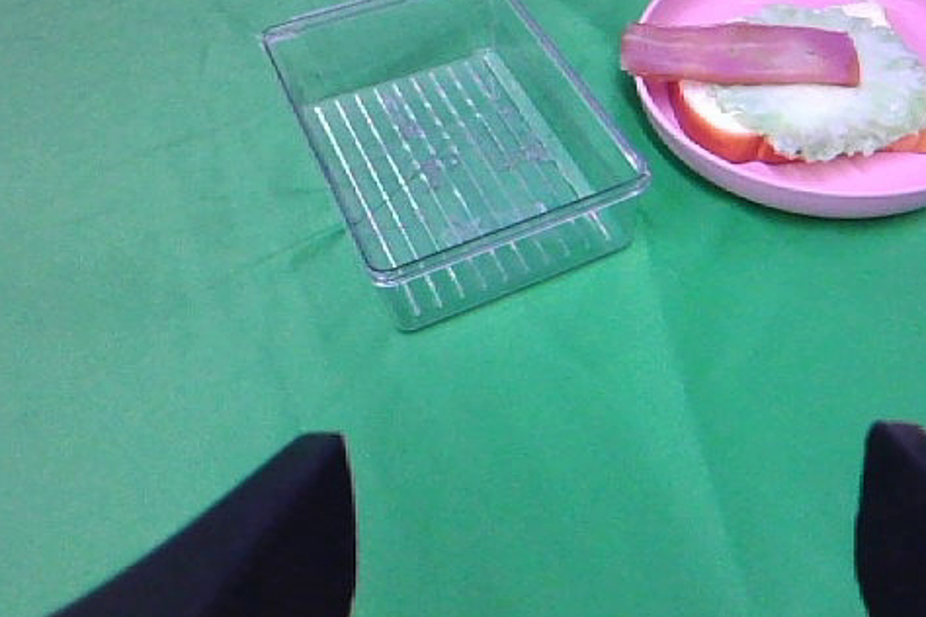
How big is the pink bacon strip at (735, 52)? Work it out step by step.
Physical span ≈ 12.4 cm
Edge pixels: (622, 51), (856, 55)
Span in pixels = √((856 − 622)² + (55 − 51)²) = 234 px
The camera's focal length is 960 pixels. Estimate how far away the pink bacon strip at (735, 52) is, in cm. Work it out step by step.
Depth = focal length × physical span / span in pixels = 960 × 12.4 / 234 = 50.9 cm
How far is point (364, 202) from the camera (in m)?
0.487
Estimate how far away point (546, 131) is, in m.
0.520
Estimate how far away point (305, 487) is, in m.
0.102
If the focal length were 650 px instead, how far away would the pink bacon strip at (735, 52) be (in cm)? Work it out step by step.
Depth = focal length × physical span / span in pixels = 650 × 12.4 / 234 = 34.4 cm
